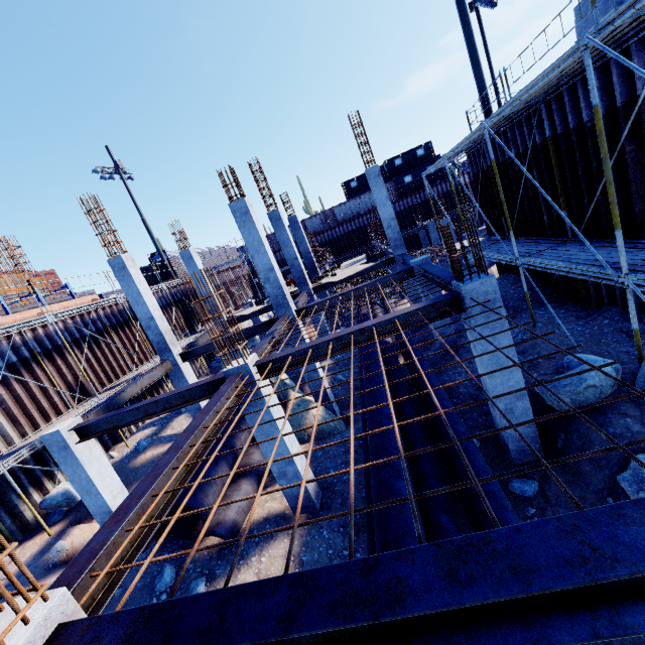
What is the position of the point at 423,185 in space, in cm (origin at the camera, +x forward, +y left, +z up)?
(3922, -1232, 1661)

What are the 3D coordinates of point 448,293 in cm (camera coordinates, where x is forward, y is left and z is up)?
(627, -246, 56)

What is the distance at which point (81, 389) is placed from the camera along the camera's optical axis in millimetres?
14797

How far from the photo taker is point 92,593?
287 cm

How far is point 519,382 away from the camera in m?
6.25

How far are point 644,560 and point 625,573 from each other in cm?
11

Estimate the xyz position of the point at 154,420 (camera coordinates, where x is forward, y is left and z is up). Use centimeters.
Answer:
(1645, 856, -501)

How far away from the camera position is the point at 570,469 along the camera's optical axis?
6.06 metres

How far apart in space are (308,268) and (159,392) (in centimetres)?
1184

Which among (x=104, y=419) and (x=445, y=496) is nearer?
(x=445, y=496)

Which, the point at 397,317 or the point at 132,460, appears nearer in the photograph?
the point at 397,317

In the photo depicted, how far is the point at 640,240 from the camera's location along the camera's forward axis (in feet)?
23.3

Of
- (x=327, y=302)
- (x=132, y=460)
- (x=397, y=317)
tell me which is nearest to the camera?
(x=397, y=317)

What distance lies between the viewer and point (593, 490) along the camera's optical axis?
5.54 meters

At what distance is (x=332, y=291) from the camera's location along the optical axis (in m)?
26.3

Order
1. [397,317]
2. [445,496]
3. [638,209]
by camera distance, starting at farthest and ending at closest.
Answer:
[638,209] → [397,317] → [445,496]

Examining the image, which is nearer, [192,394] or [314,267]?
[192,394]

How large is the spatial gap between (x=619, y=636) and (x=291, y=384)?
12875mm

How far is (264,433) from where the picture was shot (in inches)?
279

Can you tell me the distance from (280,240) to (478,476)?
13.2 m

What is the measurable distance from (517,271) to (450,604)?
1461 cm

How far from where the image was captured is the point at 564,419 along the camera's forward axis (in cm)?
656

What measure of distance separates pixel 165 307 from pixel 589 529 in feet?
80.1
